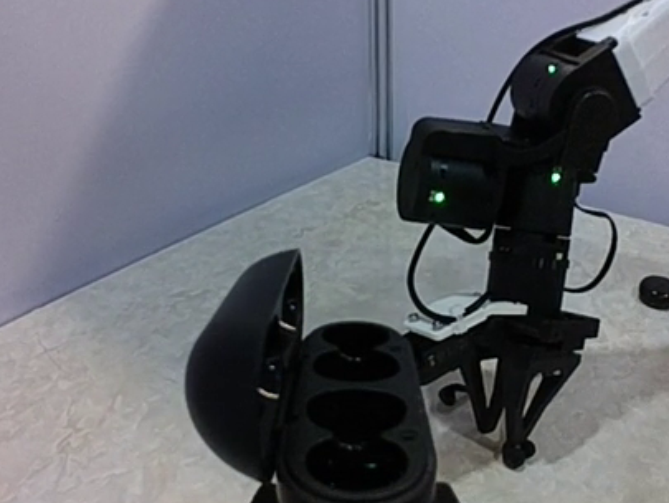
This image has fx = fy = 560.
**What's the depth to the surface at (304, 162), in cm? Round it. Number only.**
92

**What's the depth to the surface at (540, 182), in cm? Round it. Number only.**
34

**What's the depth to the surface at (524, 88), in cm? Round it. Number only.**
35

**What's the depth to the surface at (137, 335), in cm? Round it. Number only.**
54

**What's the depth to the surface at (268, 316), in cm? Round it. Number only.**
10

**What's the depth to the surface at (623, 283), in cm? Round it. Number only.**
60

